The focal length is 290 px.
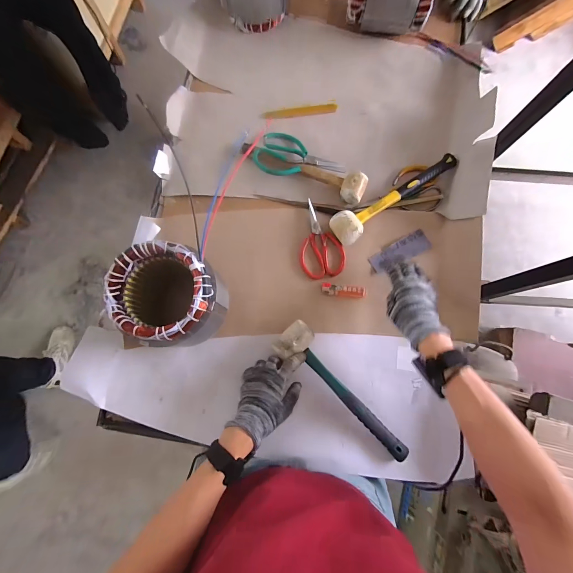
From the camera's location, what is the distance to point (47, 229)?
1.394 metres

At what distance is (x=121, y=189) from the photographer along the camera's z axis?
1.407 meters

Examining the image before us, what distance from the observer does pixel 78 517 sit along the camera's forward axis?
1141mm

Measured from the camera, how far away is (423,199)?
1.902 feet

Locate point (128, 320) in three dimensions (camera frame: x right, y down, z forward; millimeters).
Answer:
(-215, 45, 395)

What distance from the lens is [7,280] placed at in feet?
4.356

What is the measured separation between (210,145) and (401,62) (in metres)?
0.447

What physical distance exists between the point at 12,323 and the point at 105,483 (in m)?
0.825

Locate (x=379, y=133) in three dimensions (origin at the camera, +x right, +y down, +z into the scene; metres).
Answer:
(0.195, -0.321, 0.607)

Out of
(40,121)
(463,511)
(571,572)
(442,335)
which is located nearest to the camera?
(571,572)

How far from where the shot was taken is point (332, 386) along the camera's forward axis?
1.660 ft

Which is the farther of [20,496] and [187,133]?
[20,496]

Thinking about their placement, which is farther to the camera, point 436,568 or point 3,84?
point 3,84

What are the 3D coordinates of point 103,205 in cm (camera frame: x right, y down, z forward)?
(-88.4, -39.0, 140.8)

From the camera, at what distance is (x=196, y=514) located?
34.1cm

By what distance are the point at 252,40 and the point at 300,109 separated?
20.9 cm

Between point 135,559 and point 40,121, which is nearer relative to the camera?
point 135,559

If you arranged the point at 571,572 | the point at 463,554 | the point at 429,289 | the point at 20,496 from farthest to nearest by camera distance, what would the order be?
the point at 20,496 > the point at 463,554 > the point at 429,289 > the point at 571,572

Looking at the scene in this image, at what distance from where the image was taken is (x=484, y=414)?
34.3 centimetres

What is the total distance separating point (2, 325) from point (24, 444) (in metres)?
0.684

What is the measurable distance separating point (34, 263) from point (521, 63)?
2.530 meters

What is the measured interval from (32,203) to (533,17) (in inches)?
98.90

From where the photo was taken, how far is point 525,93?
1.174 m
